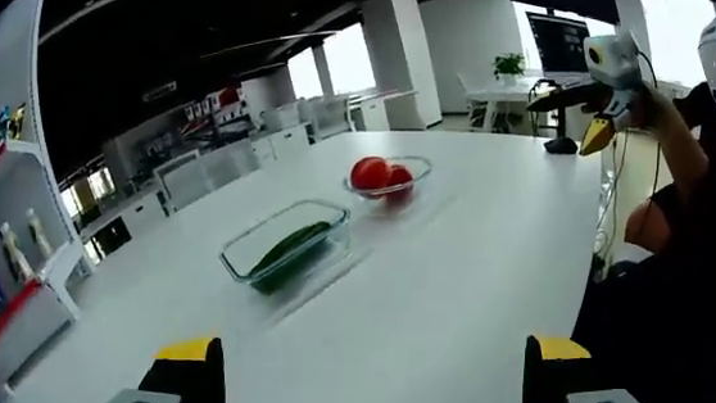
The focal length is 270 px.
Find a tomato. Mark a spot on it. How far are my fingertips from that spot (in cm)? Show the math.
Where the fingertips would meet: pixel (368, 313), depth: about 12.4 cm
Tomato: pixel (371, 171), depth: about 45.3 cm
Ahead = object depth - fingertip depth = 45.3 - 12.4 = 32.9 cm
Right of the fingertips: about -0.1 cm
Down from the fingertips: about -11.2 cm
Straight-line distance = sqrt(ahead^2 + right^2 + down^2) = sqrt(32.9^2 + (-0.1)^2 + (-11.2)^2) = 34.8 cm
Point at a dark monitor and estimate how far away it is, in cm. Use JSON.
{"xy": [560, 36], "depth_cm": 63.1}
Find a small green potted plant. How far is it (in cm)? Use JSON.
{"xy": [508, 66], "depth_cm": 226.4}
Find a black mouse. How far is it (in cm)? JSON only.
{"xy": [562, 145], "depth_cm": 55.3}
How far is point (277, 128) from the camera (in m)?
2.641
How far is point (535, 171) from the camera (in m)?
0.505
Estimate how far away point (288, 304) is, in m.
0.336
